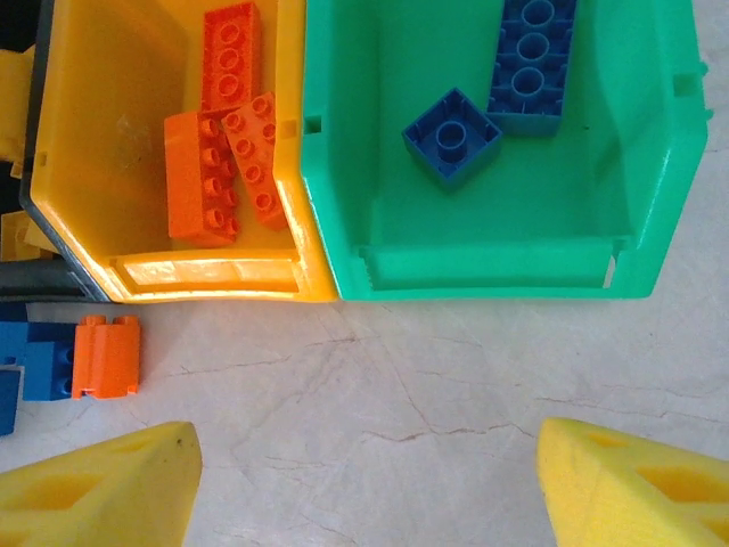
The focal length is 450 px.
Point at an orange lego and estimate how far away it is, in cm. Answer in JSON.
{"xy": [107, 348], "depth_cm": 23.2}
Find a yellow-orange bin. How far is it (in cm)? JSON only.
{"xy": [125, 59], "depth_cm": 22.4}
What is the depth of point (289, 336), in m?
0.233
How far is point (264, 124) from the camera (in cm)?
22.4
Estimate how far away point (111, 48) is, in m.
0.215
